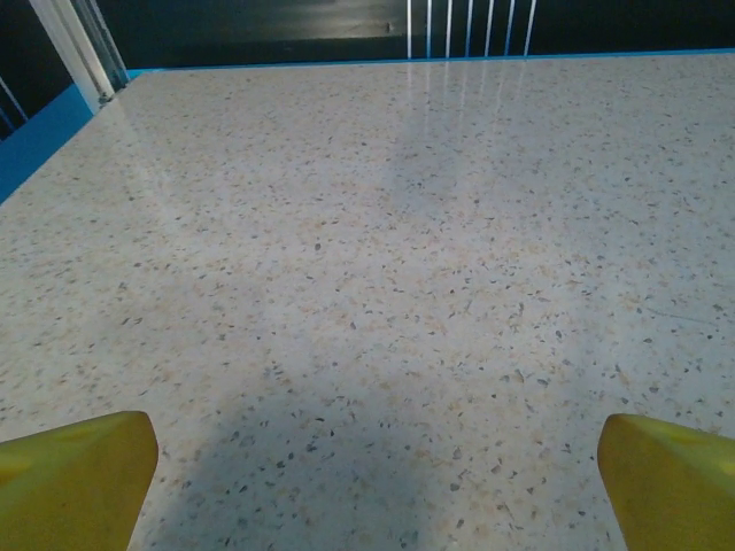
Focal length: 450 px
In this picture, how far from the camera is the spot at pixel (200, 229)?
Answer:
Depth: 0.271 m.
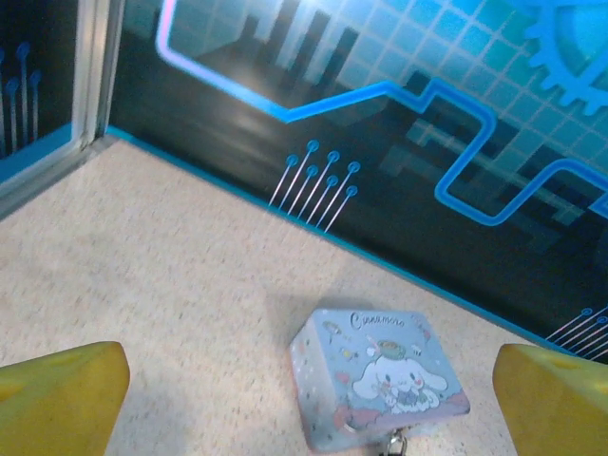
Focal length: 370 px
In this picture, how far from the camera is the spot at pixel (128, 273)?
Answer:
Depth: 0.435 m.
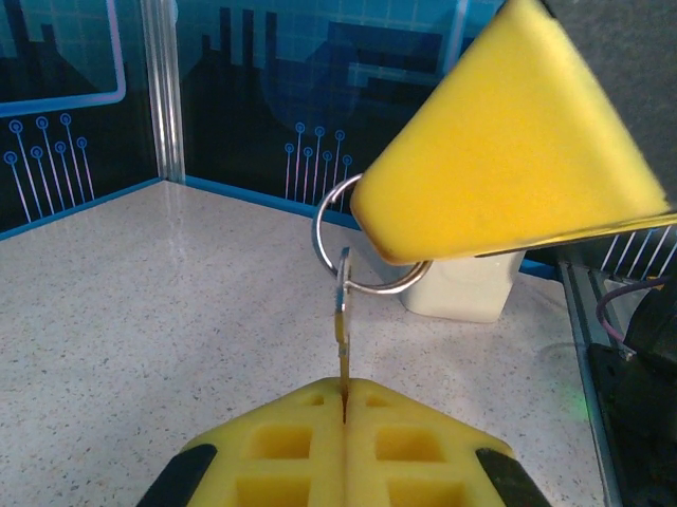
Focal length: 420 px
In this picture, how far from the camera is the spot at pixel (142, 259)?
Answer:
Depth: 0.541 m.
